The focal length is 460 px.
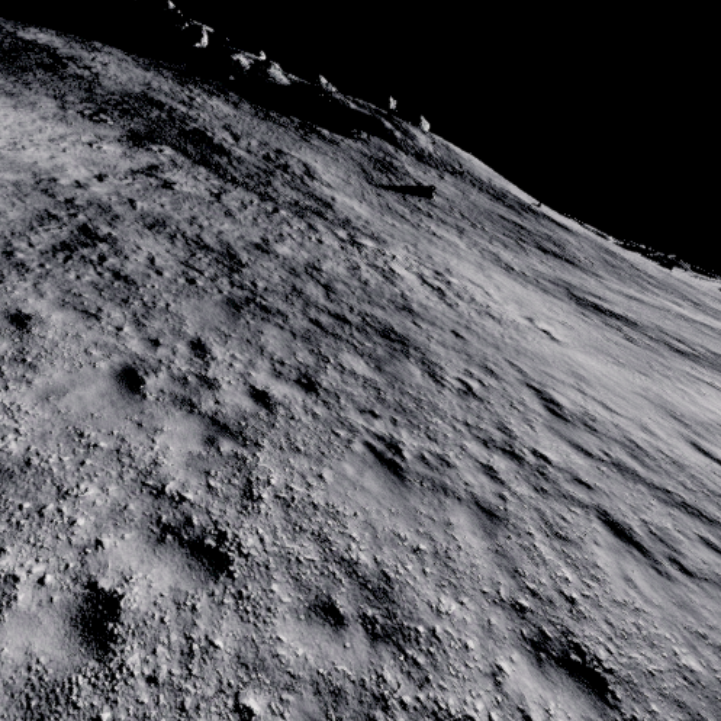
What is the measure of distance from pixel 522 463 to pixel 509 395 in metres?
3.03

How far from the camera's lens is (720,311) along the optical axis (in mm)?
54912

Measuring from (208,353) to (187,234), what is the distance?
25.9 ft

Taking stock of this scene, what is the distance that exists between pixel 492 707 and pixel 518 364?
1043 cm

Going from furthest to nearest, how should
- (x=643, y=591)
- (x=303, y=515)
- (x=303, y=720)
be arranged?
(x=643, y=591) → (x=303, y=515) → (x=303, y=720)

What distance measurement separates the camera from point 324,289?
14363mm

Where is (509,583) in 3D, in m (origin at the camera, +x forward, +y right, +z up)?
(5.79, 1.85, -2.73)

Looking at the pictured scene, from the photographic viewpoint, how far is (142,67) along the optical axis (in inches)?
1737

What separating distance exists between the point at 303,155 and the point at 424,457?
3463cm

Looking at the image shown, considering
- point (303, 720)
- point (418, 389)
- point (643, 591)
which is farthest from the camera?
point (418, 389)

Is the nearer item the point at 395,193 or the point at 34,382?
the point at 34,382

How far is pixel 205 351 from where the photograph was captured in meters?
8.79

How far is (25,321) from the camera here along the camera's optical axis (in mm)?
7919

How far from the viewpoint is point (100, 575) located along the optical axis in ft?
14.7

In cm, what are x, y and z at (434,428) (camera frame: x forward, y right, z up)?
(874, 141, -126)

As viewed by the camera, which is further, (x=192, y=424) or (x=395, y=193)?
(x=395, y=193)

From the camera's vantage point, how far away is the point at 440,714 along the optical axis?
421 centimetres

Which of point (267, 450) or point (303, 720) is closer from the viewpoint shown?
point (303, 720)

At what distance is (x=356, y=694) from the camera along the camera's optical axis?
13.7ft

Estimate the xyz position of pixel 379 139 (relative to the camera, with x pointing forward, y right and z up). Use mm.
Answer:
(55812, 2405, 27380)

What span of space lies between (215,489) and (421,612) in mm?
2736

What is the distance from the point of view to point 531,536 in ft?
22.1

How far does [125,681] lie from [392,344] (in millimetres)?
9030
